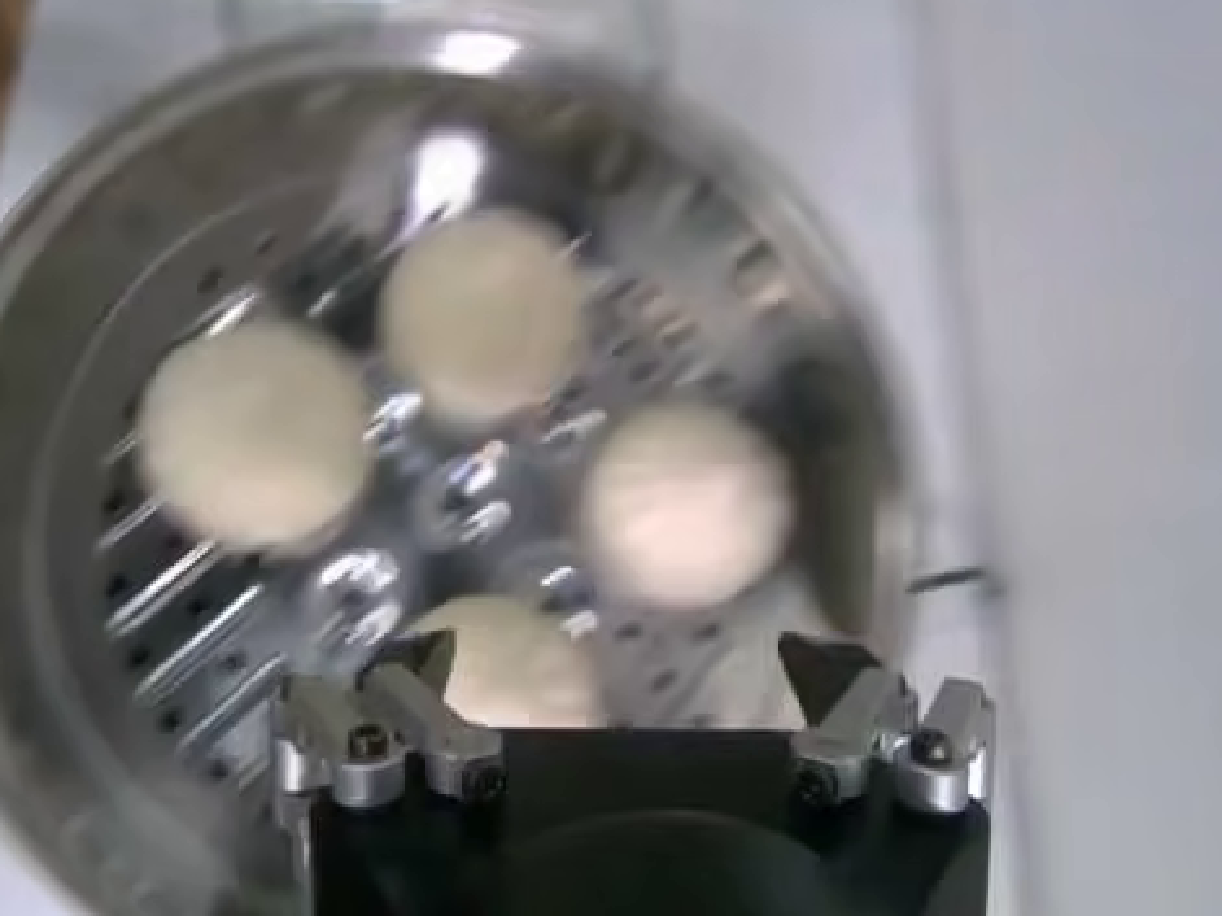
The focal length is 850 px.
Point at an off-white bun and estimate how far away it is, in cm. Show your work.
Position in the image: (255, 458)
Endpoints: (254, 323), (254, 548)
Size in the image = 548 − 323 = 225 px
Physical size ≈ 7.7 cm
Distance from the camera = focal length × physical size ÷ size in the image = 850 × 7.7 ÷ 225 = 29.1 cm
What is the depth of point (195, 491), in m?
0.279
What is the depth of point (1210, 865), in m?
0.470
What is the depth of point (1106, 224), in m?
0.480
